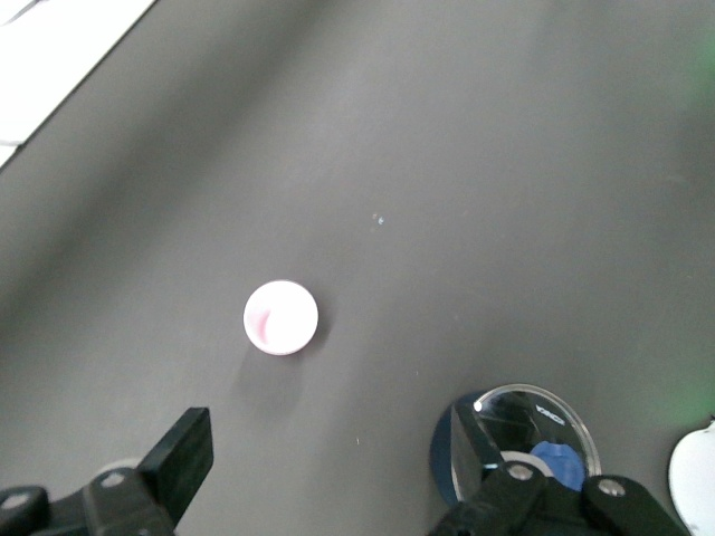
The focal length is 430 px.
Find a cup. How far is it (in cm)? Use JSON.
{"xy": [279, 317], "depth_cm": 49.8}
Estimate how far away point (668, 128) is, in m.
0.771
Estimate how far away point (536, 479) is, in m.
0.103
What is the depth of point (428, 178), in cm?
64.1
